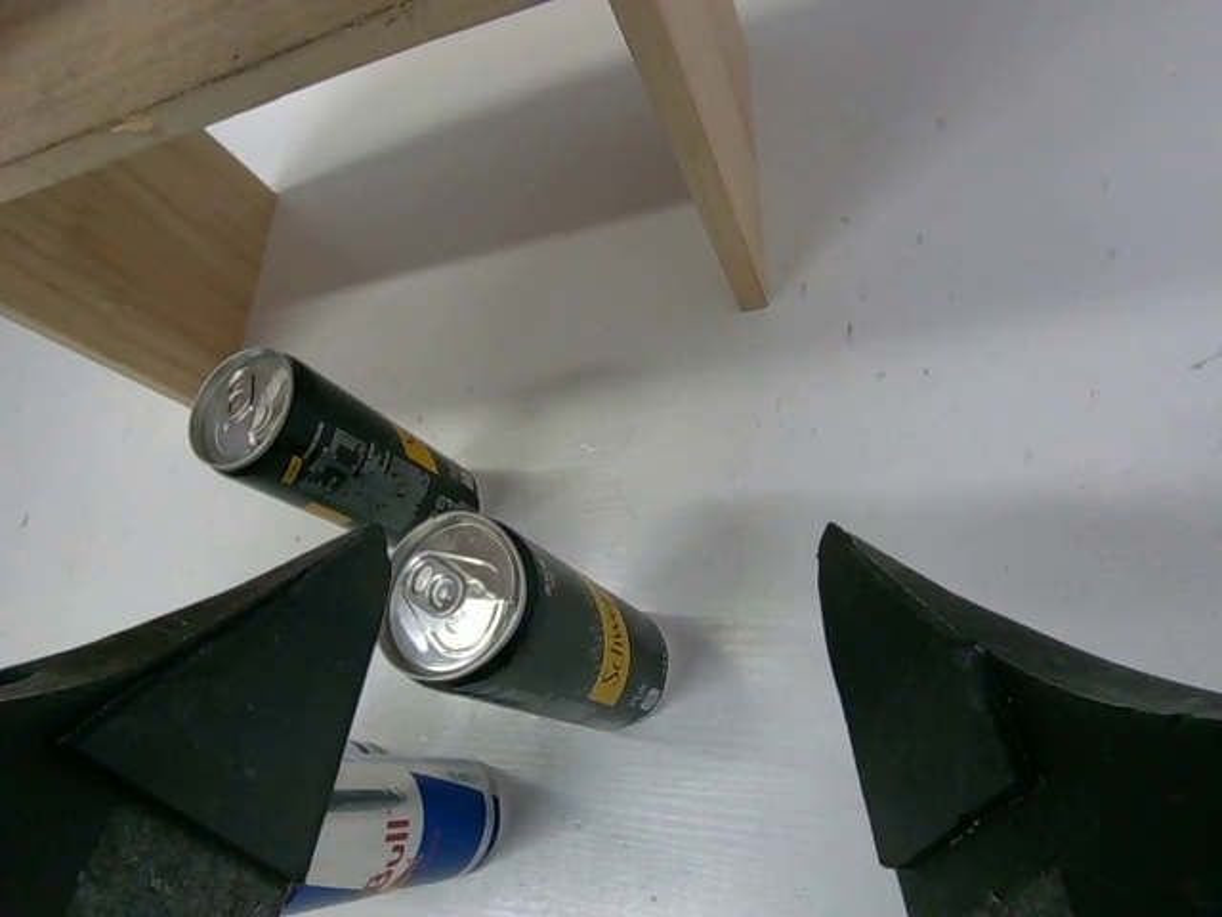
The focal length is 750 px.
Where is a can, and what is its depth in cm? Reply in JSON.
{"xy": [493, 621], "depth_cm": 22.4}
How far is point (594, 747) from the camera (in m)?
0.347
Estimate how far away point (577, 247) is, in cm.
46.4
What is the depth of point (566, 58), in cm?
53.5
